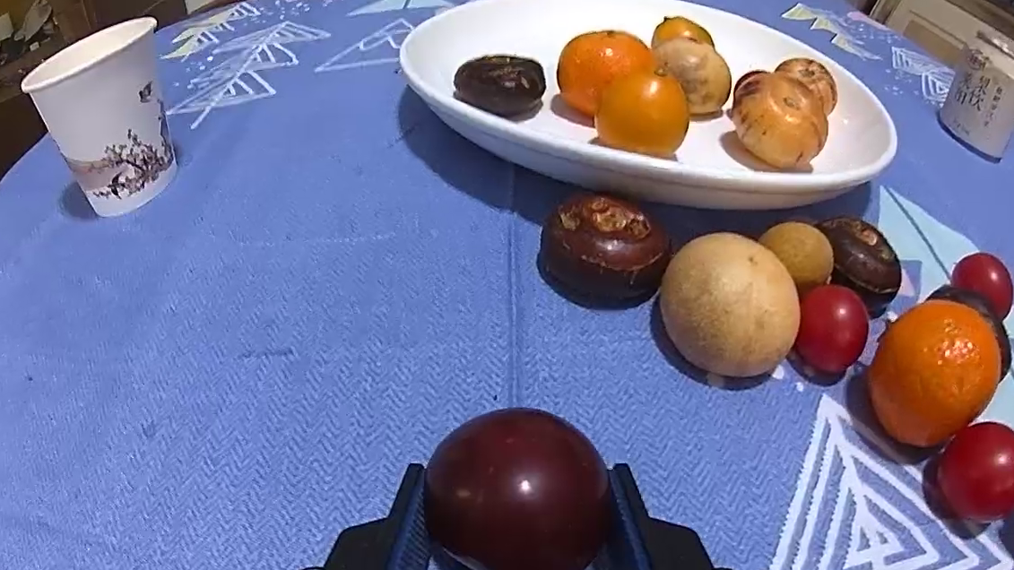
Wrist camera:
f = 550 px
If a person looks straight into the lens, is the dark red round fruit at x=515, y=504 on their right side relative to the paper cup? no
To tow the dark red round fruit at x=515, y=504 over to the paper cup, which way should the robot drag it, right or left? left
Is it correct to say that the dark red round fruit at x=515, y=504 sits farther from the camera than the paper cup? no
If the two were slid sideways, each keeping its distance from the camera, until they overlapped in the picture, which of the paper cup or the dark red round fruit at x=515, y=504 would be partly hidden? the paper cup
